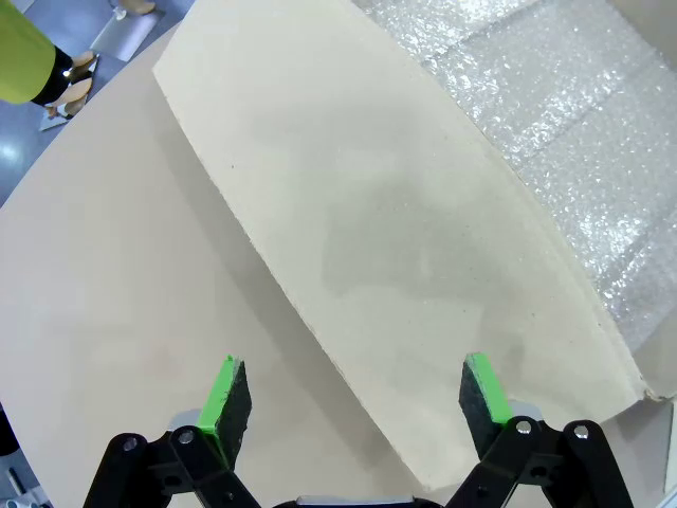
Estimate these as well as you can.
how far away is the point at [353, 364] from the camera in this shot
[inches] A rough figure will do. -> 7 in
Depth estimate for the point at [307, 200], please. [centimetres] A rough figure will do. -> 18 cm
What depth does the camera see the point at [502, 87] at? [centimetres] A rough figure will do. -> 23 cm
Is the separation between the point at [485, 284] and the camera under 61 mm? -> no
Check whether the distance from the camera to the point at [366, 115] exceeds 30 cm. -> no
